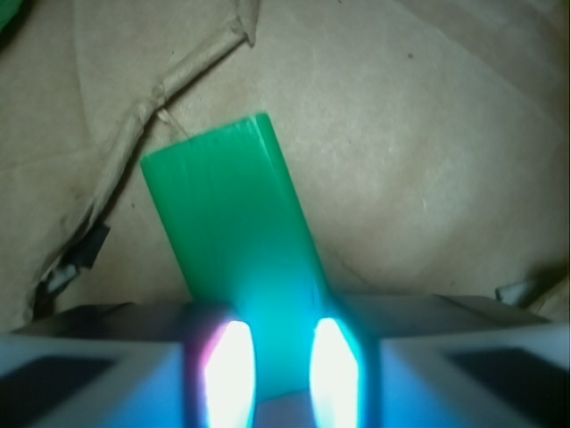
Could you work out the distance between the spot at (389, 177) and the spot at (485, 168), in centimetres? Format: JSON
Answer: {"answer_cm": 2.5}
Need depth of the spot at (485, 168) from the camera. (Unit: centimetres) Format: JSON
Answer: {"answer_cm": 7.2}
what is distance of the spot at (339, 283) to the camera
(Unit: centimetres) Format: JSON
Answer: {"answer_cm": 7.5}
